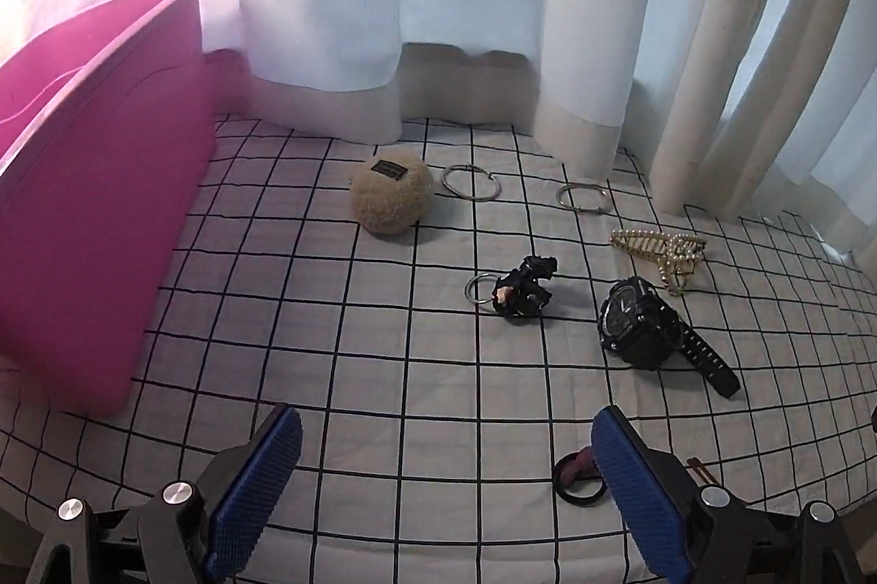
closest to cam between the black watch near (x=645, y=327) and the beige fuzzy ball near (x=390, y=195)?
the black watch
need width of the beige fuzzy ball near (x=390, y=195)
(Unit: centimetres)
around 7.2 centimetres
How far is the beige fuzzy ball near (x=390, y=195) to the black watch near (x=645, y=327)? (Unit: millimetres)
around 203 millimetres
